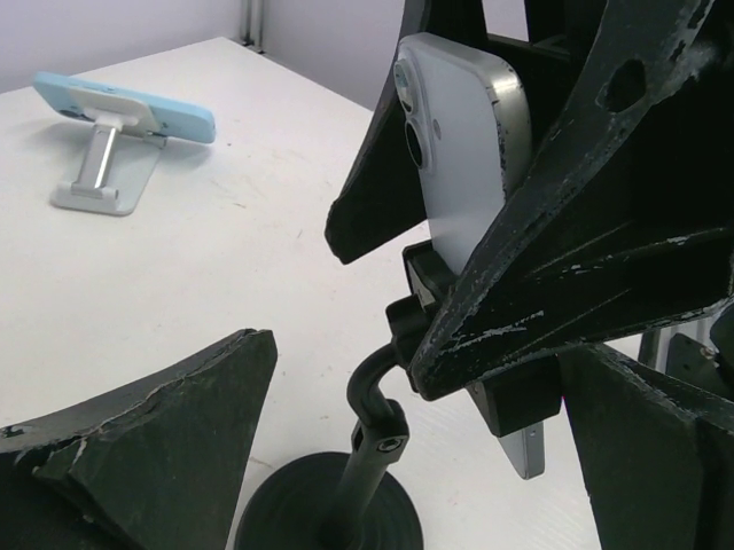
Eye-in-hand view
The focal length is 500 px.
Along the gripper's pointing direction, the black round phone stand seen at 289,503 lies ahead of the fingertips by 0.5 cm.
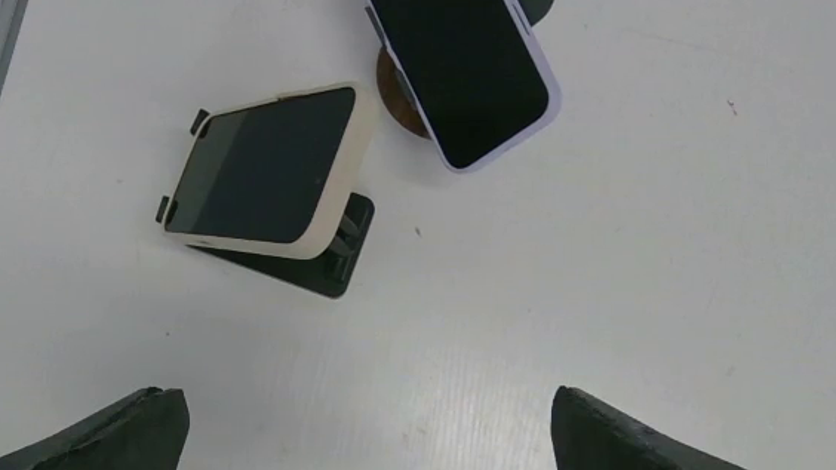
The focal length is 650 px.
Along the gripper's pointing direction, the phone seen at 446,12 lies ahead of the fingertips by 27.1 cm.
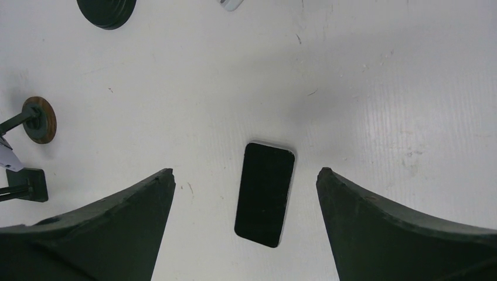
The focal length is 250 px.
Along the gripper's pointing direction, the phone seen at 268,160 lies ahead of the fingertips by 11.5 cm.
